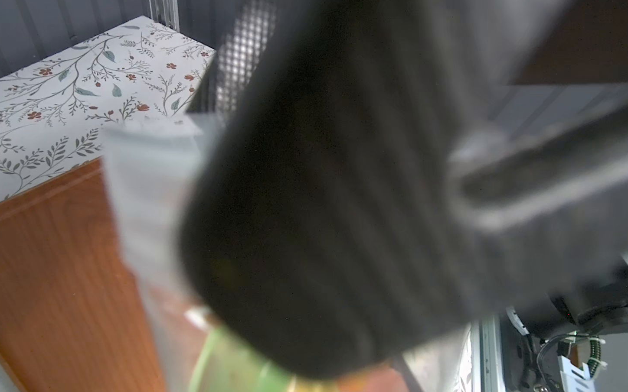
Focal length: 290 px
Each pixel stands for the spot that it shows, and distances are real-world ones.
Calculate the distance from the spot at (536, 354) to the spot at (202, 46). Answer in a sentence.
distance from the spot at (536, 354) to the spot at (202, 46) is roughly 70.3cm
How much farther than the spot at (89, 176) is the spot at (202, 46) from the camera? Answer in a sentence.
Relative to the spot at (89, 176), the spot at (202, 46) is further back by 23.2cm.
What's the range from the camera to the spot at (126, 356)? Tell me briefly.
The spot at (126, 356) lies at roughly 24.9cm from the camera.
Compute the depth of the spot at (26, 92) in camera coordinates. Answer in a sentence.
Along the camera's viewing axis, the spot at (26, 92) is 39.8cm out.
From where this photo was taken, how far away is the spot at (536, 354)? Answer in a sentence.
From where the picture was taken, the spot at (536, 354) is about 35.5cm away.
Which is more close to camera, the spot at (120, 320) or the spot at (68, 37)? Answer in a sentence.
Measured from the camera, the closer of the spot at (120, 320) and the spot at (68, 37) is the spot at (120, 320).
